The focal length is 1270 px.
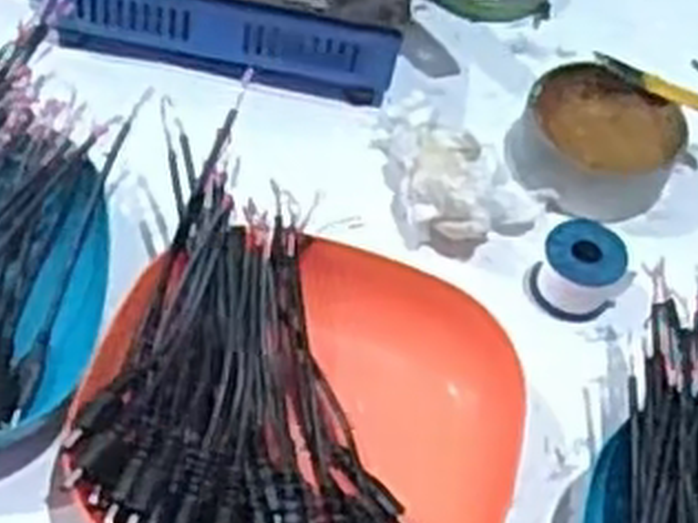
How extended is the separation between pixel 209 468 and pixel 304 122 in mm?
184

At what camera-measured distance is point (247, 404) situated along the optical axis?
1.365 feet

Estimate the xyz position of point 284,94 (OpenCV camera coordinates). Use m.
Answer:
(-0.027, -0.070, 0.536)

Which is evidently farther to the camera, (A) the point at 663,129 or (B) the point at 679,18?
(B) the point at 679,18

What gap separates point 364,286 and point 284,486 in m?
0.09

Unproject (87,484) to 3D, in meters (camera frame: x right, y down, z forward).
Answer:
(-0.080, 0.068, 0.384)

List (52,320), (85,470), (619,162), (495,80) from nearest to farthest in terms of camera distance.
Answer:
(85,470), (52,320), (619,162), (495,80)

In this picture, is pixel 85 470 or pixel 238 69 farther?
pixel 238 69

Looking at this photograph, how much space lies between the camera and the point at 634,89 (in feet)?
1.75

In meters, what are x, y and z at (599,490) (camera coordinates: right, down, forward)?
(0.079, 0.073, 0.411)

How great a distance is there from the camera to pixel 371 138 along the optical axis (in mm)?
530

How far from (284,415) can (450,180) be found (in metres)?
0.12

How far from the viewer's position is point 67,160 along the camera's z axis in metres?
0.46

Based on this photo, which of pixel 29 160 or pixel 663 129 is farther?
pixel 663 129

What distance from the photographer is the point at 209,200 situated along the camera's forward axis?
1.459 feet

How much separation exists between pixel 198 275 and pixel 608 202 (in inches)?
7.18

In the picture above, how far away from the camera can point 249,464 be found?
0.40 metres

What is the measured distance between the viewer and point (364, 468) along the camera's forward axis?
0.42m

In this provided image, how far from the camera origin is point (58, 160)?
457 mm

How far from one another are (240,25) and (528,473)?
0.22 m

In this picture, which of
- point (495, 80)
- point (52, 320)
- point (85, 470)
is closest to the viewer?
point (85, 470)

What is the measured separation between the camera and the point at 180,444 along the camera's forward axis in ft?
1.30

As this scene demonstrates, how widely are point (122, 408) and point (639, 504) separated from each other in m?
0.16
